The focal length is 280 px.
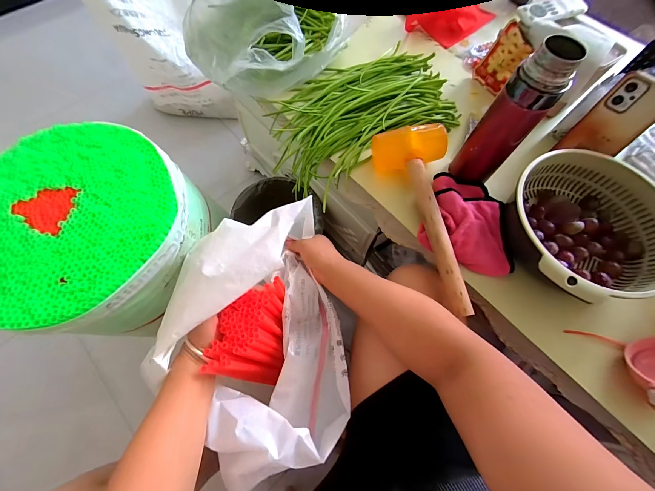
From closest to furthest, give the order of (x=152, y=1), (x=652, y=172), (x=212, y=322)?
1. (x=212, y=322)
2. (x=652, y=172)
3. (x=152, y=1)

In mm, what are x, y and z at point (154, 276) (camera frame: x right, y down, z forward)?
(-267, 49, 435)

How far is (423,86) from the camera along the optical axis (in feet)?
1.768

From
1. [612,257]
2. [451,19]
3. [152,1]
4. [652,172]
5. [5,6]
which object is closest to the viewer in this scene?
[612,257]

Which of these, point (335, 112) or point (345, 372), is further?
point (335, 112)

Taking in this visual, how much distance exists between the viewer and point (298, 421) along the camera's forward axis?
387 mm

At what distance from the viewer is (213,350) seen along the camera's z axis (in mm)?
371

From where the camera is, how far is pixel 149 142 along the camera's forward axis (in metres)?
0.481

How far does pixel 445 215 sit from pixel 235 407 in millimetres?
404

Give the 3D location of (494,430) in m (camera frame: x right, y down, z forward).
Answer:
(0.144, 0.160, 0.243)

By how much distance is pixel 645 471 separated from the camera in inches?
15.25

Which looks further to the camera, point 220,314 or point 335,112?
point 335,112

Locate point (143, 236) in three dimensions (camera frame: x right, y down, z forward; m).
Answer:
(-0.265, -0.013, 0.406)

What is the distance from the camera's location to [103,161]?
0.458 m

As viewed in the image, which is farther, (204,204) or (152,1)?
(152,1)

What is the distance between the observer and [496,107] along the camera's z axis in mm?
377

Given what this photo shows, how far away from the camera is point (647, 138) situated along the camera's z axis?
0.521 metres

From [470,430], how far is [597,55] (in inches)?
23.88

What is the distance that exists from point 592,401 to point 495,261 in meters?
0.220

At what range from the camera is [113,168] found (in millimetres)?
454

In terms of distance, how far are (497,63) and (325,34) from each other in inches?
13.69

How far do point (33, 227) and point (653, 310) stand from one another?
0.916m

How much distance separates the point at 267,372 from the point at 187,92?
3.609 feet
